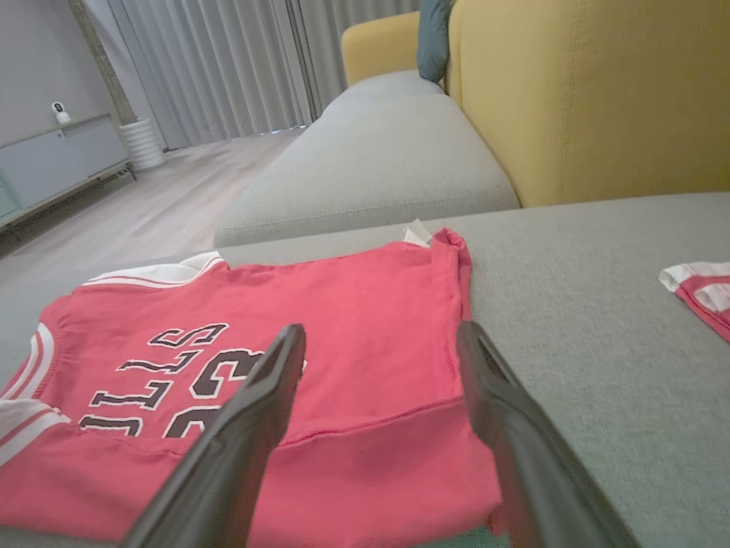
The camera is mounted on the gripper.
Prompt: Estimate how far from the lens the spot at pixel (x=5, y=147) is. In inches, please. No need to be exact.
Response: 80 inches

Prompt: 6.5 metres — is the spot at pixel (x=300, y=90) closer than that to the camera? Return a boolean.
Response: true

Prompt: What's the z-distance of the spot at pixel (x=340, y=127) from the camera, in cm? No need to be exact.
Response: 115 centimetres

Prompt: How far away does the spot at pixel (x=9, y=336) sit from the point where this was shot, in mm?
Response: 401 millimetres

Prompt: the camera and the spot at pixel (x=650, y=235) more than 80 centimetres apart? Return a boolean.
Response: false

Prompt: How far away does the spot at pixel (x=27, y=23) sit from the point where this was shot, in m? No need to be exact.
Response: 2.58 metres

